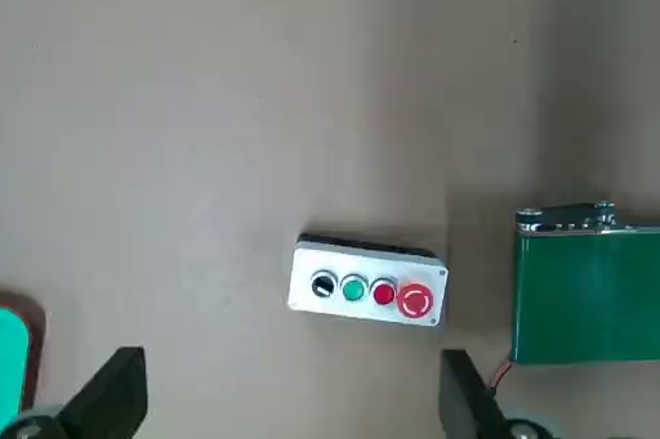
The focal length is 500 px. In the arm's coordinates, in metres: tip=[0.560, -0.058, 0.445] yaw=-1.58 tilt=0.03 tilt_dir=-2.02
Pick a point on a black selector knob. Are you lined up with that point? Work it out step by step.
Black selector knob: pixel (322, 281)
Spot straight below the gripper: (311, 185)
Gap right in the picture ~ 0.012 m
Gap up in the picture ~ -0.096 m
Picture right, in the arm's axes = (cos(yaw), sin(yaw)) = (cos(-1.58), sin(-1.58)) = (-0.009, -1.000)
Picture up, in the arm's axes = (-sin(yaw), cos(yaw)) = (1.000, -0.009)
Move = gap right * picture right + gap up * picture up = 0.012 * (-0.009, -1.000) + (-0.096) * (1.000, -0.009) = (-0.096, -0.011) m
Goal = tip + move = (0.560, -0.058) + (-0.096, -0.011) = (0.464, -0.069) m
Length of the move = sqrt((-0.096)**2 + (-0.011)**2) = 0.097 m
Lined up (within 0.02 m)? 0.097 >= 0.02, so no
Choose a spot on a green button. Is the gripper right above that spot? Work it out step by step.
Green button: pixel (353, 290)
Spot straight below the gripper: (311, 185)
Gap right in the picture ~ 0.045 m
Gap up in the picture ~ -0.106 m
Picture right, in the arm's axes = (cos(yaw), sin(yaw)) = (cos(-1.58), sin(-1.58)) = (-0.009, -1.000)
Picture up, in the arm's axes = (-sin(yaw), cos(yaw)) = (1.000, -0.009)
Move = gap right * picture right + gap up * picture up = 0.045 * (-0.009, -1.000) + (-0.106) * (1.000, -0.009) = (-0.106, -0.044) m
Goal = tip + move = (0.560, -0.058) + (-0.106, -0.044) = (0.454, -0.102) m
Length of the move = sqrt((-0.106)**2 + (-0.044)**2) = 0.115 m
Lined up (within 0.02 m)? 0.115 >= 0.02, so no
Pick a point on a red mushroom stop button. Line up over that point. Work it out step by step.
Red mushroom stop button: pixel (414, 300)
Spot straight below the gripper: (311, 185)
Gap right in the picture ~ 0.109 m
Gap up in the picture ~ -0.115 m
Picture right, in the arm's axes = (cos(yaw), sin(yaw)) = (cos(-1.58), sin(-1.58)) = (-0.009, -1.000)
Picture up, in the arm's axes = (-sin(yaw), cos(yaw)) = (1.000, -0.009)
Move = gap right * picture right + gap up * picture up = 0.109 * (-0.009, -1.000) + (-0.115) * (1.000, -0.009) = (-0.116, -0.108) m
Goal = tip + move = (0.560, -0.058) + (-0.116, -0.108) = (0.444, -0.166) m
Length of the move = sqrt((-0.116)**2 + (-0.108)**2) = 0.158 m
Lined up to begin with (within 0.02 m)? 0.158 >= 0.02, so no
